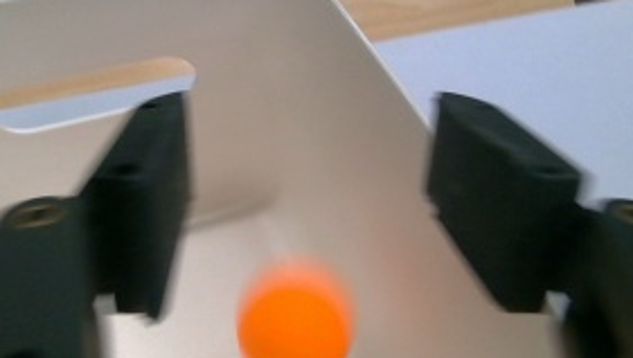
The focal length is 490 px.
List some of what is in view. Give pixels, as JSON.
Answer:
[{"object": "orange ball", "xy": [293, 327]}]

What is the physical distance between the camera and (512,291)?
8.8 cm

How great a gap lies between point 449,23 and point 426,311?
0.342 metres

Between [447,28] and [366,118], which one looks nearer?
[366,118]

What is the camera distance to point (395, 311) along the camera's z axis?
0.191 meters

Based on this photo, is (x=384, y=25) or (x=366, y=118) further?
(x=384, y=25)

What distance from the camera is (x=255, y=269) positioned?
26.1cm

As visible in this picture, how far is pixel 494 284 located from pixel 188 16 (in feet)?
0.488

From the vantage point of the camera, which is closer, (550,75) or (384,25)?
(550,75)

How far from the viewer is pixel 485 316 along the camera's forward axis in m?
0.137

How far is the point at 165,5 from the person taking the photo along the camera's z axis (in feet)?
0.583

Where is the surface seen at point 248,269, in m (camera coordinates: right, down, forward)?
(-0.037, 0.048, 0.261)

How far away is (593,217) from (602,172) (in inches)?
11.57

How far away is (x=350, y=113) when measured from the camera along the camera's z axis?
0.179 metres

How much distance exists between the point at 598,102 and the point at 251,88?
285mm

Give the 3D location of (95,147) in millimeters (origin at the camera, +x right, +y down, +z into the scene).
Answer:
(-99, -14, 210)

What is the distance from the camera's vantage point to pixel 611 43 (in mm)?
417

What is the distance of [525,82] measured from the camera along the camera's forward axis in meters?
0.378
